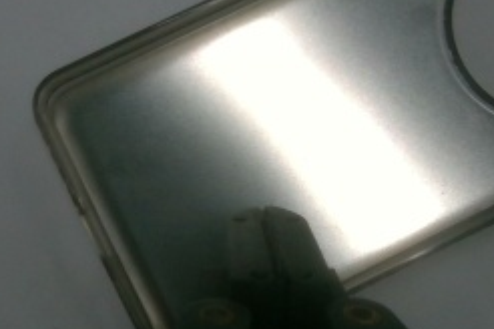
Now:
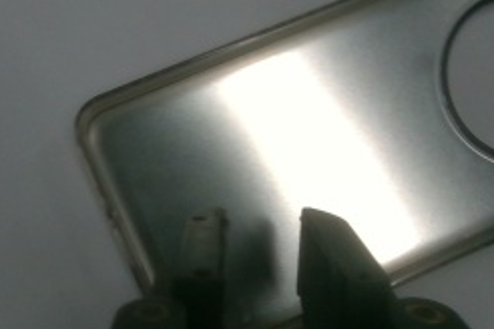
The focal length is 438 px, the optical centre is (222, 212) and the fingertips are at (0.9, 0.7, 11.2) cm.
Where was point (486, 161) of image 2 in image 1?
out of view
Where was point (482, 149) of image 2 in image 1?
out of view
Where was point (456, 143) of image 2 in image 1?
[467, 103]
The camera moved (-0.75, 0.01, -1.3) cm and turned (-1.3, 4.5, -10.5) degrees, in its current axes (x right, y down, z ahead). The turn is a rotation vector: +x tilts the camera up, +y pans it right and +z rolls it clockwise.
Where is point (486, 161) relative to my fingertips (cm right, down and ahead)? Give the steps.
Match in image 1: out of view, so can't triangulate
Depth by eye ≈ 15.0 cm
Right of the camera = (x - centre x) * depth / focal length = (486 - 222) * 15.0 / 438 = 9.0 cm
Down from the camera = (y - centre y) * depth / focal length = (161 - 212) * 15.0 / 438 = -1.7 cm
From the fingertips = (right, down, depth) - fingertips = (9.0, -1.7, 15.0) - (0.9, 0.7, 11.2) = (8.1, -2.4, 3.8) cm
Between the fingers? no
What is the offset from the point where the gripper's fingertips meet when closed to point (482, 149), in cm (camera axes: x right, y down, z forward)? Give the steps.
Match in image 1: out of view, so can't triangulate
Depth by eye ≈ 14.9 cm
Right of the camera ≈ 9.0 cm
Down from the camera ≈ -2.2 cm
From the fingertips = (right, down, depth) - fingertips = (9.0, -2.2, 14.9) - (0.9, 0.7, 11.2) = (8.1, -2.9, 3.7) cm
Between the fingers? no
